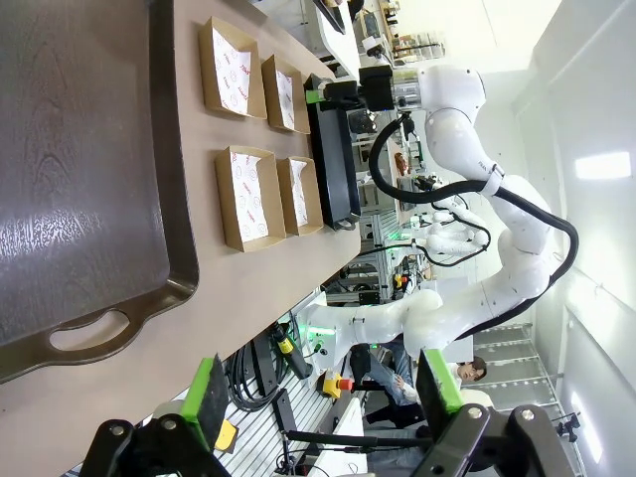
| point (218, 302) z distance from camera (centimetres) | 44.7 |
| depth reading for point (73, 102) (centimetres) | 25.3 |
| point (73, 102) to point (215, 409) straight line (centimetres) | 29.8 |
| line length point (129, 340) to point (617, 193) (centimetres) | 311.4 |
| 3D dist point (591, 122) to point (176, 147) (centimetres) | 326.9 |
